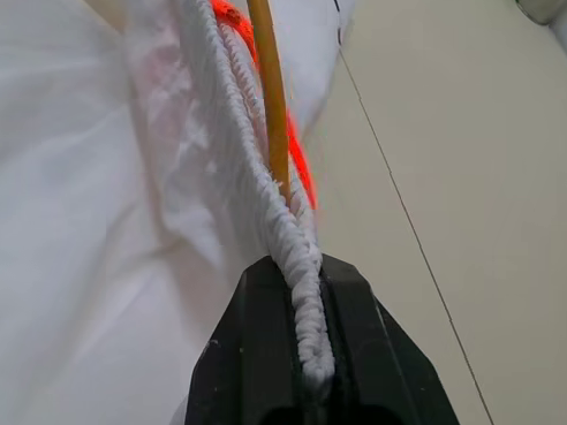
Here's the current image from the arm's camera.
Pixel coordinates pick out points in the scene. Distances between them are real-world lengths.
Query: what is distance between the spot at pixel x=120, y=220 and the spot at pixel x=65, y=17
No need to be exact.
Result: About 128 millimeters.
Query: Which is farther away in this picture, the spot at pixel x=475, y=339 or the spot at pixel x=54, y=160?
Result: The spot at pixel x=475, y=339, it's more distant.
Query: What's the 3D distance the spot at pixel x=54, y=160 to the spot at pixel x=339, y=359? No need to be exact.
Result: Best guess: 193 millimeters.
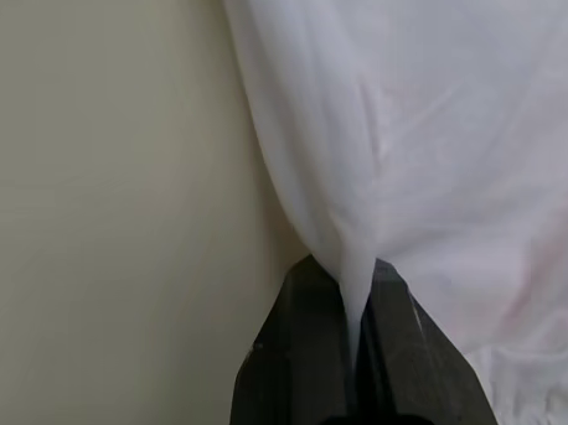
Query: what is distance between the spot at pixel x=283, y=179 and the spot at pixel x=428, y=328
No need to be exact.
Result: About 34 millimeters.
Query: Which is farther away in this picture, the spot at pixel x=548, y=197 or the spot at pixel x=283, y=179?
Result: The spot at pixel x=548, y=197, it's more distant.
Query: What's the 3D distance the spot at pixel x=548, y=197 to the spot at pixel x=567, y=415? No need to be exact.
Result: Best guess: 47 millimeters.
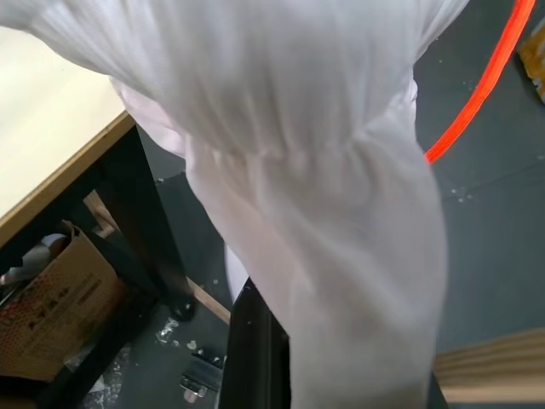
Query: what is distance between the spot at pixel x=247, y=332 and the spot at pixel x=140, y=346
No need to be exact.
Result: About 893 millimeters.
Query: Which is farther away in this picture, the spot at pixel x=197, y=12 or the spot at pixel x=140, y=346?
Result: The spot at pixel x=140, y=346, it's more distant.
Query: What's the 3D distance the spot at pixel x=201, y=305 to the spot at pixel x=197, y=12? No need to be exact.
Result: Best guess: 886 millimeters.
